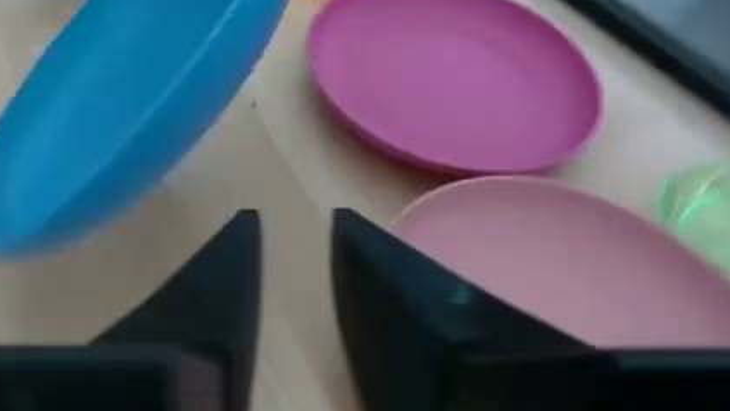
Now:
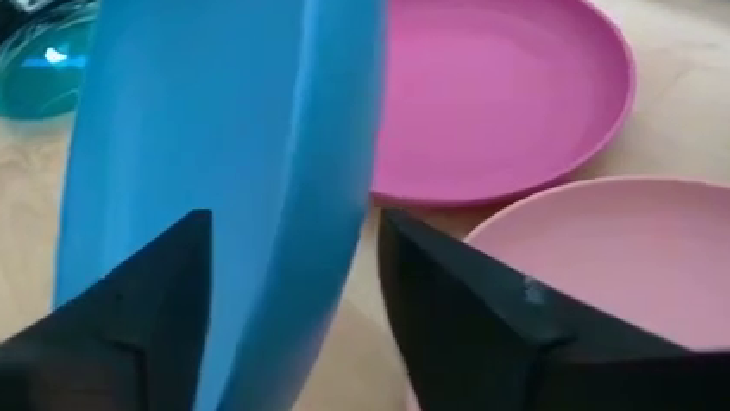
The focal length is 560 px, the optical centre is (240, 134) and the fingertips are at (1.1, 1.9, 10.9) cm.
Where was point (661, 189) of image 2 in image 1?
[590, 201]
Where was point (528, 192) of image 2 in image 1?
[484, 173]
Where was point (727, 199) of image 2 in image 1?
[635, 223]
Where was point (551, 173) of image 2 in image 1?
[507, 167]
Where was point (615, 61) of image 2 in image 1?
[587, 106]
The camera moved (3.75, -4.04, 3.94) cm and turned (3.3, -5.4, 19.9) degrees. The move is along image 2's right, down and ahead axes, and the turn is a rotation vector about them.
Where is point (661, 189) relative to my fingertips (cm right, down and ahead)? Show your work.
Match in image 1: (590, 201)
Lens distortion: small
Without the rotation = (590, 201) rotated by (-3.3, 5.4, -19.9) degrees = (676, 97)
Disparity in y = 97 - 189 = -92 px
Pixels from centre = 97 - 134 = -37 px
Depth = (focal length × move down - pixels from centre × move ahead) / disparity = (560 × (-4.04) - (-37) × 3.94) / (-92) = (-2262.4 - (-145.78)) / (-92) = -2116.62 / (-92) = 23.0 cm
Right of the camera ≈ 17.6 cm
Down from the camera ≈ 2.3 cm
Offset = (right, down, depth) - fingertips = (17.6, 2.3, 23.0) - (1.1, 1.9, 10.9) = (16.5, 0.4, 12.1) cm
Would closing now pinch that exact spot? no
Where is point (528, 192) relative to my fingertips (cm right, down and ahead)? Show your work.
Match in image 1: (484, 173)
Lens distortion: small
Without the rotation = (484, 173) rotated by (-3.3, 5.4, -19.9) degrees = (553, 108)
Disparity in y = 108 - 192 = -84 px
Pixels from centre = 108 - 134 = -26 px
Depth = (focal length × move down - pixels from centre × move ahead) / disparity = (560 × (-4.04) - (-26) × 3.94) / (-84) = (-2262.4 - (-102.44)) / (-84) = -2159.96 / (-84) = 25.7 cm
Right of the camera ≈ 13.4 cm
Down from the camera ≈ 2.7 cm
Offset = (right, down, depth) - fingertips = (13.4, 2.7, 25.7) - (1.1, 1.9, 10.9) = (12.3, 0.8, 14.8) cm
Would closing now pinch that exact spot? no
